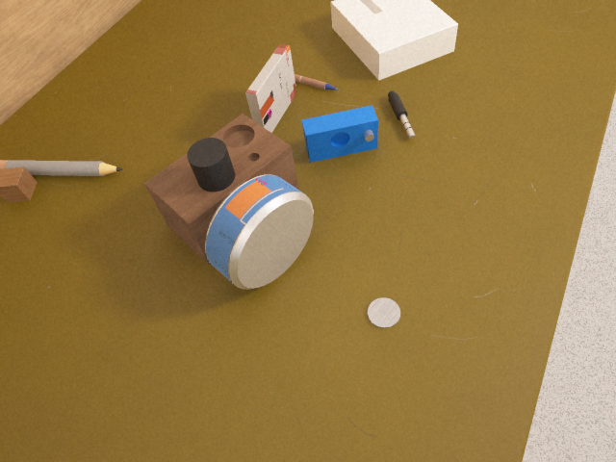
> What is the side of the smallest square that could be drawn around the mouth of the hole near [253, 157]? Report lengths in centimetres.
Approximately 0.9 cm
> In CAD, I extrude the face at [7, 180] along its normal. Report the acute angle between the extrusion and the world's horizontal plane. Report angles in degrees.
Approximately 89°
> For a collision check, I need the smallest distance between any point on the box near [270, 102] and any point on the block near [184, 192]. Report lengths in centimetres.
Approximately 2.6 cm
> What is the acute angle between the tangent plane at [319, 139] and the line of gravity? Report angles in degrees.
Approximately 0°
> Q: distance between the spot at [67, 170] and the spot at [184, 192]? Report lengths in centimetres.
Approximately 17.0 cm
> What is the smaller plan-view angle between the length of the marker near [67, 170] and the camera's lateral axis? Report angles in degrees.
Approximately 7°
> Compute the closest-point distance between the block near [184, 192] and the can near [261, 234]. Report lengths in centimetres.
Approximately 1.8 cm
